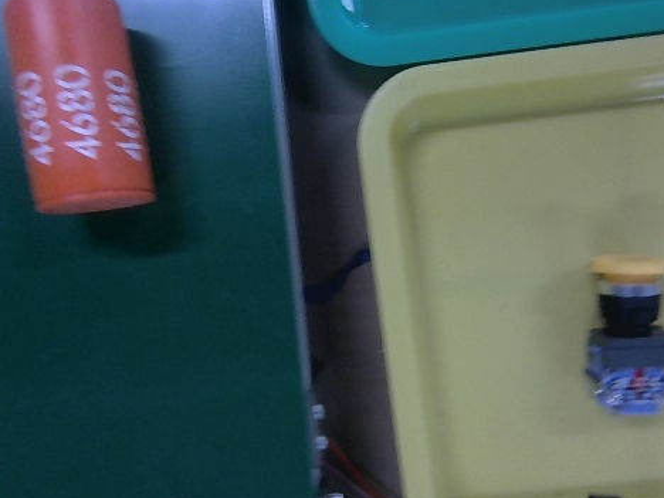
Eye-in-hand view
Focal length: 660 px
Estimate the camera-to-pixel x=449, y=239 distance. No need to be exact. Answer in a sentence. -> The z-distance from the camera to pixel x=449, y=239 is 34 centimeters.
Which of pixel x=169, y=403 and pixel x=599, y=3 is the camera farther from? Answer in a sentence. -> Between pixel x=169, y=403 and pixel x=599, y=3, the one lying at greater depth is pixel x=599, y=3.
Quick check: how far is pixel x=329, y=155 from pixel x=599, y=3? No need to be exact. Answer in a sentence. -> Pixel x=329, y=155 and pixel x=599, y=3 are 16 centimeters apart.
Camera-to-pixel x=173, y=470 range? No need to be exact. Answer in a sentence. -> Looking through the camera, pixel x=173, y=470 is about 29 centimeters away.
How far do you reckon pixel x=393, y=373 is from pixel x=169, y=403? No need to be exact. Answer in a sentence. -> From pixel x=393, y=373 to pixel x=169, y=403 it is 11 centimeters.
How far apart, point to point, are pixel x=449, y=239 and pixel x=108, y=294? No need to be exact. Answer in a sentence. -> The 3D distance between pixel x=449, y=239 and pixel x=108, y=294 comes to 17 centimeters.
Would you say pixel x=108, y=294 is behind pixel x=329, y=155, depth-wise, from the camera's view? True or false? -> false
